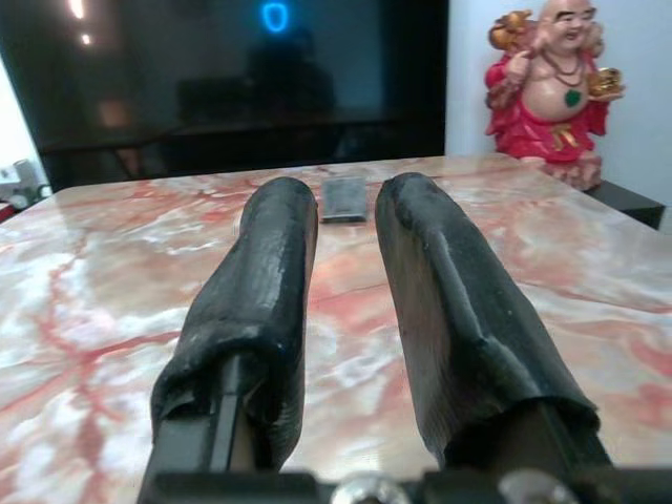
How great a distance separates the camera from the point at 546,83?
0.980 meters

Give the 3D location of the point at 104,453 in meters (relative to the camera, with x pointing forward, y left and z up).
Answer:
(0.244, 0.135, -0.120)

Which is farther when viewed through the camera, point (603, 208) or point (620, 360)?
point (603, 208)

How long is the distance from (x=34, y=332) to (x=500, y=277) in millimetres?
419

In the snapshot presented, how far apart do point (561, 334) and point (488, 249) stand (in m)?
0.291

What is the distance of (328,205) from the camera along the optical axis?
54.4cm

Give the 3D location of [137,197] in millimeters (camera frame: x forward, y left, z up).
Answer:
(724, 342, 86)

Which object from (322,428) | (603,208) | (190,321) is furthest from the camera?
(603,208)

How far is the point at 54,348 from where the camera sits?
34.0cm

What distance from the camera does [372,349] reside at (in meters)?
0.314

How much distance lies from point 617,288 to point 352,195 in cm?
30.8

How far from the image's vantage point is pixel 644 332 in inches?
12.24

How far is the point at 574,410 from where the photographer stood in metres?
0.063

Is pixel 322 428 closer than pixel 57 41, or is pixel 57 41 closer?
pixel 322 428

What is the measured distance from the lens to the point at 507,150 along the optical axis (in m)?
1.058

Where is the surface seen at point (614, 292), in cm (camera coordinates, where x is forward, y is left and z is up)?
(36.0, -24.2, -3.9)

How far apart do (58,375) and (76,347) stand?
0.110 feet

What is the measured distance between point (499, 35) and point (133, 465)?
1.117 m

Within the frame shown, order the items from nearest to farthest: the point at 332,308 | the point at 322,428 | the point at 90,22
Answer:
the point at 322,428
the point at 332,308
the point at 90,22

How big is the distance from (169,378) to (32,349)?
1.181 ft

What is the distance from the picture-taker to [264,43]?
0.969m

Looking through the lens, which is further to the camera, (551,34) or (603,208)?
(551,34)

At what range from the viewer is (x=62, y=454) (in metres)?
0.246
